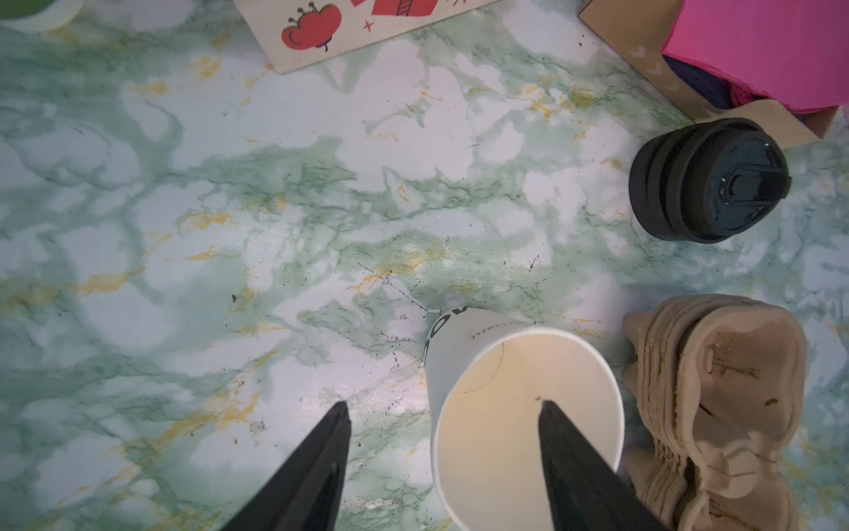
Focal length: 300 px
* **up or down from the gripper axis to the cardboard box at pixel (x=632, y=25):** up
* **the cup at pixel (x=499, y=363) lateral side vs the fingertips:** right
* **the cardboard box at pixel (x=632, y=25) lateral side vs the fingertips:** right
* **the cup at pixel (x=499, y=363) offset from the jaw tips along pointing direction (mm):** 106
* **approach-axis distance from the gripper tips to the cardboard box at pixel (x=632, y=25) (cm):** 21.3
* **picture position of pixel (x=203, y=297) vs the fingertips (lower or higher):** higher
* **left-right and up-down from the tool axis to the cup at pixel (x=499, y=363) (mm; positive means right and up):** [47, -92]
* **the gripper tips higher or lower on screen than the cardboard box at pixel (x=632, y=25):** lower
